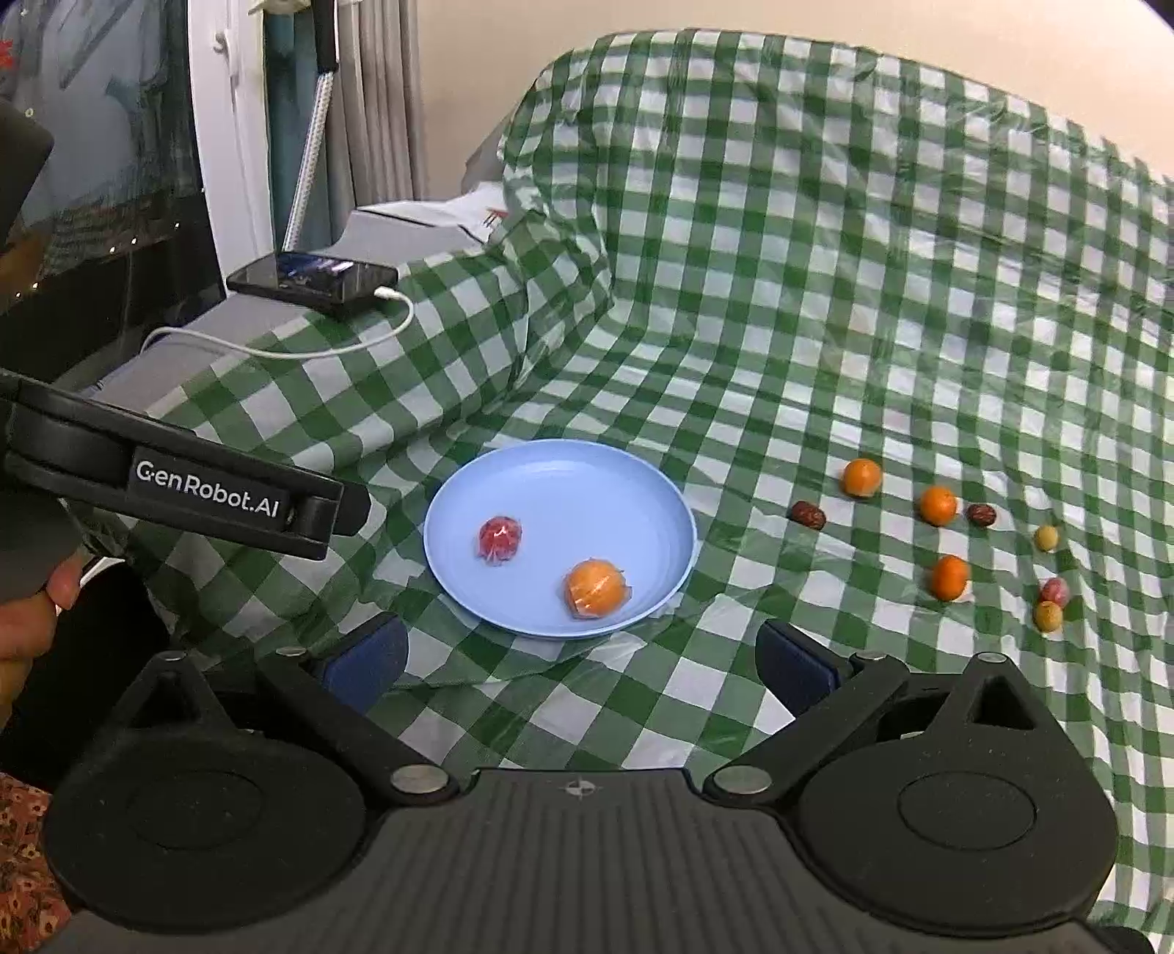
<question>In terms of the image's left and right, which way does the small yellow fruit at (1045, 538) go to reach the orange fruit at (862, 475)?</question>
<answer>left</answer>
<question>Pretend the robot grabs the small yellow fruit at (1045, 538) and brings it to the blue plate at (580, 501). Does the gripper carry it left or right in the frame?</question>
<answer>left</answer>
<question>Is the blue plate at (580, 501) less than 10cm wide from edge to edge?</question>
<answer>Nope</answer>
